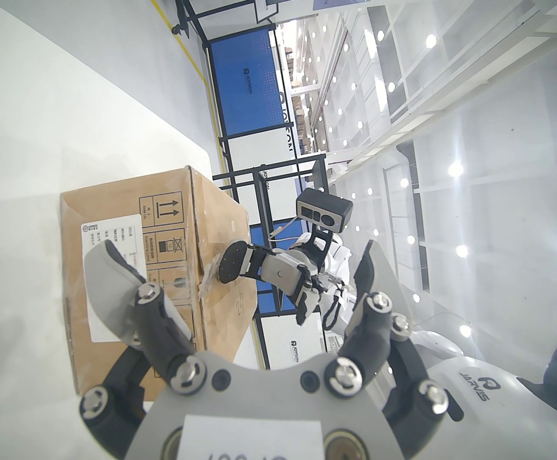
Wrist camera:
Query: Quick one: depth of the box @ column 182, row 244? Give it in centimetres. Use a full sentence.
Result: The box @ column 182, row 244 lies at roughly 20.5 centimetres from the camera.
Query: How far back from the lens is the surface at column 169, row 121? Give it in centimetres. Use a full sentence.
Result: The surface at column 169, row 121 lies at roughly 174.2 centimetres from the camera.
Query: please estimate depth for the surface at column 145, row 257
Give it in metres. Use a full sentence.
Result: Seen from the camera, the surface at column 145, row 257 lies at a depth of 0.207 metres.
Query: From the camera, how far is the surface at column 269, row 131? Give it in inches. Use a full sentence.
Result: The camera is separated from the surface at column 269, row 131 by 118.8 inches.
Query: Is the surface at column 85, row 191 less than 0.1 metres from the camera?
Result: no
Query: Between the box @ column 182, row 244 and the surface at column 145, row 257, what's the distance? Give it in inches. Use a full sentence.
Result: In the real scene, the box @ column 182, row 244 and the surface at column 145, row 257 are separated by 1.6 inches, point to point.
